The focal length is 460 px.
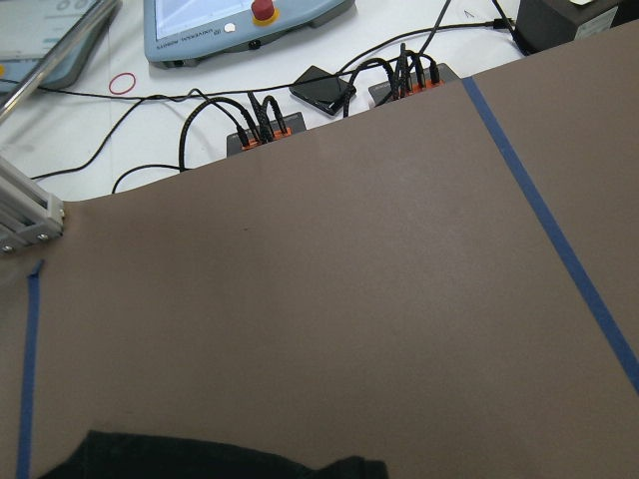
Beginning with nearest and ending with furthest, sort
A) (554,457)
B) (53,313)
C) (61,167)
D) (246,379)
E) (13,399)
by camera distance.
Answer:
(554,457) → (246,379) → (13,399) → (53,313) → (61,167)

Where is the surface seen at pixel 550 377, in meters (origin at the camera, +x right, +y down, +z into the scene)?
(0.141, 0.086, 0.282)

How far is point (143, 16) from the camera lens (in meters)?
0.68

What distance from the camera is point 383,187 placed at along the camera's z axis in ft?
1.21

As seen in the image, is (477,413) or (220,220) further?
(220,220)

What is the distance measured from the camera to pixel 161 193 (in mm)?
407

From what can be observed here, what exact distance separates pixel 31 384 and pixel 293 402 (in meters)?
0.20

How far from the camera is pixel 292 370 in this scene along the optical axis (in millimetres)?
314

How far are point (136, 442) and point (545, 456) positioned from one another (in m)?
0.26

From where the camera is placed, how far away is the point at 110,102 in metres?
0.64

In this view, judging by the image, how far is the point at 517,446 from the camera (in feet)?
0.88

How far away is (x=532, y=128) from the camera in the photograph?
368mm

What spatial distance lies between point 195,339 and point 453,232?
8.08 inches

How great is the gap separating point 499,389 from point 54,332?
329 millimetres

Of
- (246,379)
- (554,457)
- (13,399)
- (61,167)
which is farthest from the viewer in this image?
(61,167)

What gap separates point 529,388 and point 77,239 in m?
0.37

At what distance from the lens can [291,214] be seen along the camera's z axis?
1.221 feet

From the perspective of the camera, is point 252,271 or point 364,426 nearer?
point 364,426

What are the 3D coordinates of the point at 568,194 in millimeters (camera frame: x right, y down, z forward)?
(180, -32, 336)

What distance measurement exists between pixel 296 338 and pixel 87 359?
0.16 m

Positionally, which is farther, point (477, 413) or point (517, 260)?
point (517, 260)

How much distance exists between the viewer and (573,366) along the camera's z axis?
0.927ft

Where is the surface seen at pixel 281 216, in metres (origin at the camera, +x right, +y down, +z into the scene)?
(-0.032, -0.018, 0.373)
